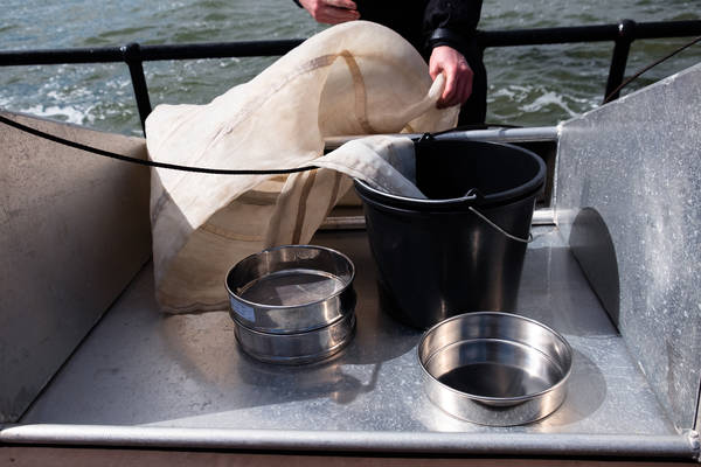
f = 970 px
Report the depth value at the stacked sieve at <292, 304>. Reply in plain English. Approximately 1.57m.
How far away does the black plastic bucket at <453, 230> sit from the point where this was shot? Reply in plain English. About 1.44m from the camera.
depth check: the stainless steel sieve at <494, 368> beyond the spot at pixel <692, 347>? Reply YES or NO. YES.
Give me the range from the camera to the spot at pixel <403, 292>. Reply in plain English. Around 1.53m.
distance from camera to the spot at pixel <139, 326>? Reply in plain English. Roughly 1.64m from the viewpoint.
How far away does the spot at pixel <54, 208> sit from the point where this was shot? Reply in plain English. Looks like 1.58m.
distance from the black plastic bucket at <453, 230> to the stainless steel sieve at <494, 368>? Reply in plain English. approx 0.23m
